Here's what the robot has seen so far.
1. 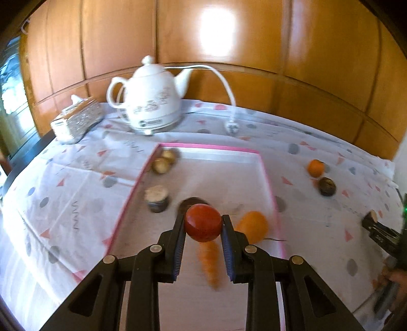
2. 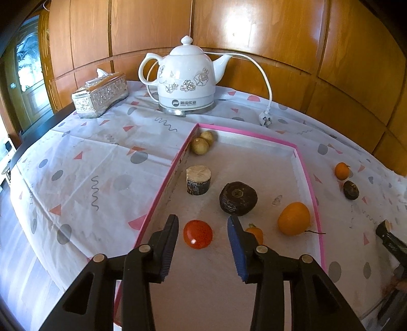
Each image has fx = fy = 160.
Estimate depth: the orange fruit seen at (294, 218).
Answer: ~5.5 inches.
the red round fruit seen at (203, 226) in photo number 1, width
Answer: ~1.0 inches.
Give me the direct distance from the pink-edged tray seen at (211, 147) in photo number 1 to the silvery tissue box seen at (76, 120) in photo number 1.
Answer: ~16.5 inches.
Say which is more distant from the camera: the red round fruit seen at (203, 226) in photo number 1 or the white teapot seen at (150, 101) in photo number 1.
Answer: The white teapot.
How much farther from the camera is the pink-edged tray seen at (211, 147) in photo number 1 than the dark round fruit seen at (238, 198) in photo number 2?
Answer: 4.4 inches.
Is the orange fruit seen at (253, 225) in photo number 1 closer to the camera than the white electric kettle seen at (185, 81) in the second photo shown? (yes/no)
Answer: Yes.
